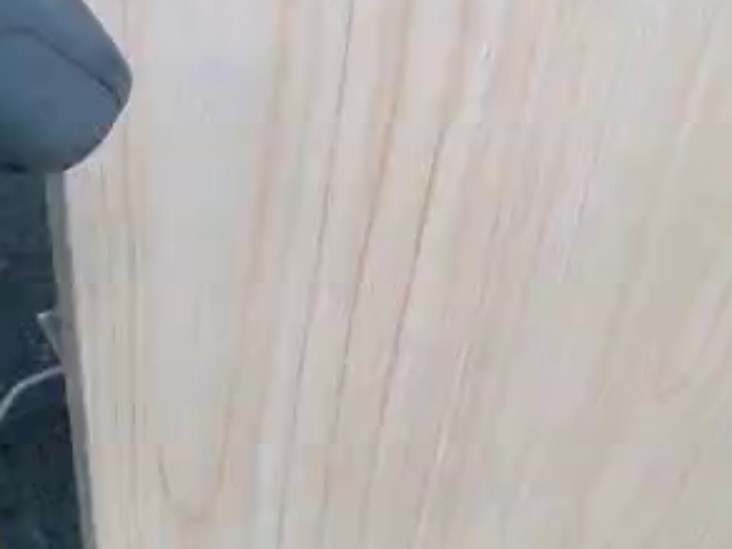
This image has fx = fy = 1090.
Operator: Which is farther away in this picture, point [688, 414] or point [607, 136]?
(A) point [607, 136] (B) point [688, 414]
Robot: B
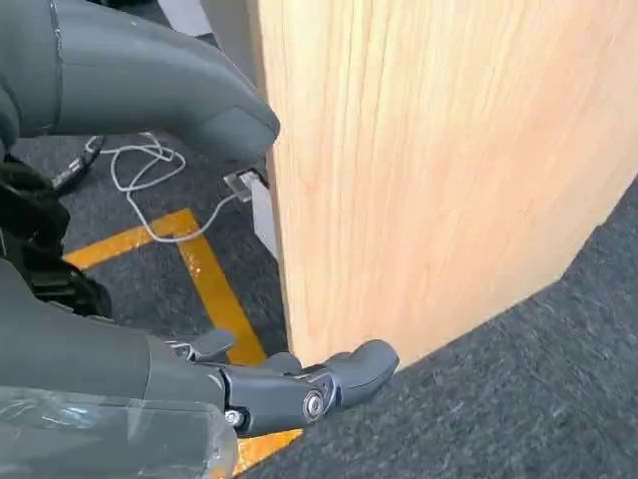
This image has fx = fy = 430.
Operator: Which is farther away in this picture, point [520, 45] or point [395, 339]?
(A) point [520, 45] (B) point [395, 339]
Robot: B
